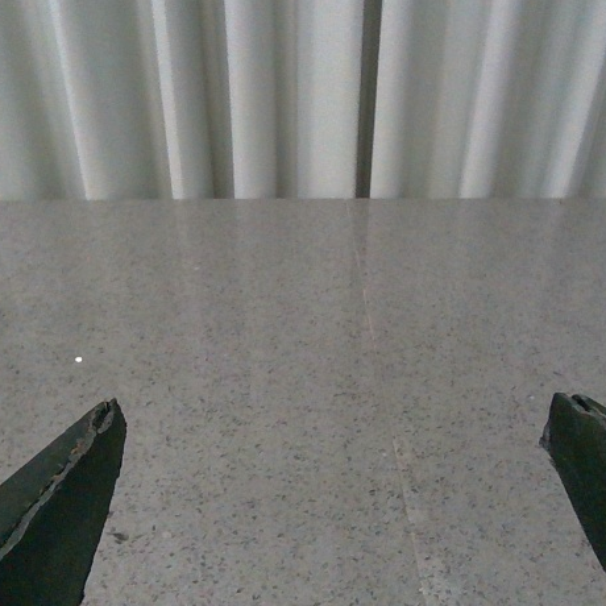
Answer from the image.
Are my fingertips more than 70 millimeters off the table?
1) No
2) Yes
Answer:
2
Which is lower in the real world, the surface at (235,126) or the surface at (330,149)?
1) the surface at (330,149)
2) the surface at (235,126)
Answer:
1
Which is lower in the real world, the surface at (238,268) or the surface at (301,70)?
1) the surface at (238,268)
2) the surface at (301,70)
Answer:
1
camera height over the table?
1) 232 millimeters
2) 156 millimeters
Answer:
1
